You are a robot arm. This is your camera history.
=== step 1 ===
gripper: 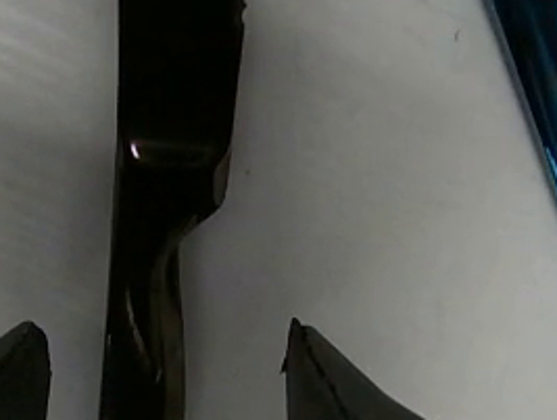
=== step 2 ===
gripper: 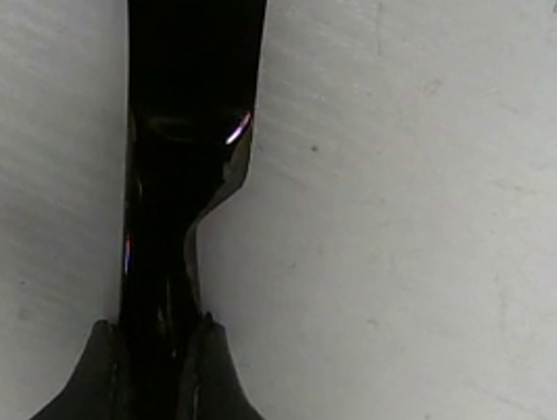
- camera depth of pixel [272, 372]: 153 millimetres
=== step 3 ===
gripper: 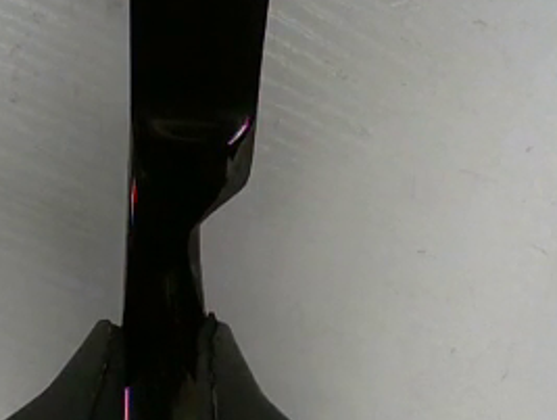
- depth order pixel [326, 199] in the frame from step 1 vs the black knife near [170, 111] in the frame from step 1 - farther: pixel [326, 199] in the frame from step 1
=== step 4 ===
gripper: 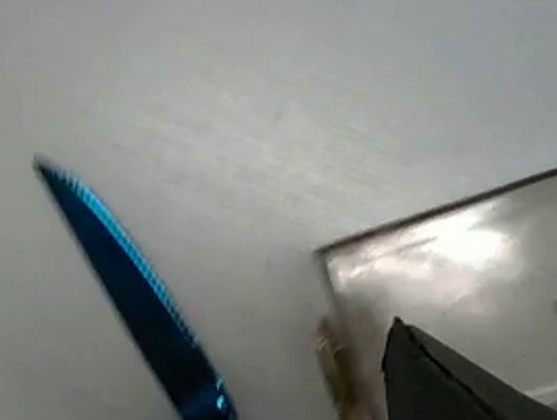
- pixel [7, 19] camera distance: 301 millimetres
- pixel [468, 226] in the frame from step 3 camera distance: 165 millimetres
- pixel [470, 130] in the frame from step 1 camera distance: 140 millimetres
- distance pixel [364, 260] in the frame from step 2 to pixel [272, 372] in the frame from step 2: 29 millimetres
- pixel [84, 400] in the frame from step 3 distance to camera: 100 millimetres
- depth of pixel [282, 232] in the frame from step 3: 163 millimetres
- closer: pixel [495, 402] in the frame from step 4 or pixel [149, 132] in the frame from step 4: pixel [495, 402] in the frame from step 4
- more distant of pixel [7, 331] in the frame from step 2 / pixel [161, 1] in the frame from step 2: pixel [7, 331] in the frame from step 2
